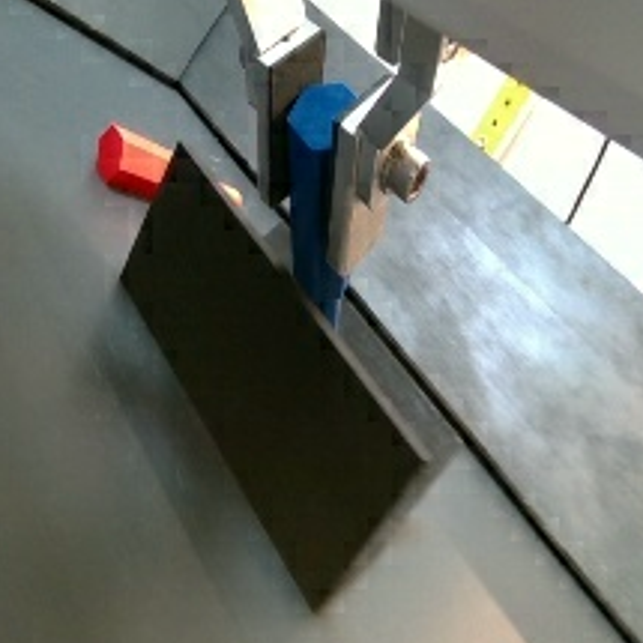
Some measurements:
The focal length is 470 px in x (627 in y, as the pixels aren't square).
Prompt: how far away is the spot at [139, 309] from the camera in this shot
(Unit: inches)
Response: 7.0

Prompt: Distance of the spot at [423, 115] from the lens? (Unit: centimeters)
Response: 48.2

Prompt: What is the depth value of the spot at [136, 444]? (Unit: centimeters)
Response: 13.2

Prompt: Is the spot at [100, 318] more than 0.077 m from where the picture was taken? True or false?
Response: true

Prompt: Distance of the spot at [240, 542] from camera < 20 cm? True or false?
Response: true

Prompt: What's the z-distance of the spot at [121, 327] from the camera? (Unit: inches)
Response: 6.4

